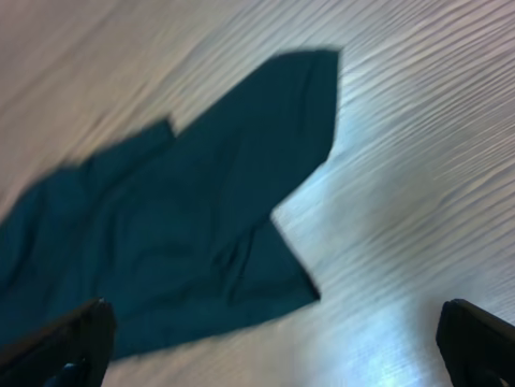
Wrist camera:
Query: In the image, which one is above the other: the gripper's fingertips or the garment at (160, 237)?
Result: The garment at (160, 237).
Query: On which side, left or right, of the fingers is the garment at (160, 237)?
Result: Left.
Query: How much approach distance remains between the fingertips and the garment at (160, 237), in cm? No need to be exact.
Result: About 29 centimetres.
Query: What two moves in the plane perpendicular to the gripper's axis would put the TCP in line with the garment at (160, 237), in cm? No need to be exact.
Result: Left by 14 centimetres, then down by 15 centimetres.
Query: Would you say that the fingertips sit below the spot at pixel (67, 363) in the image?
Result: No.
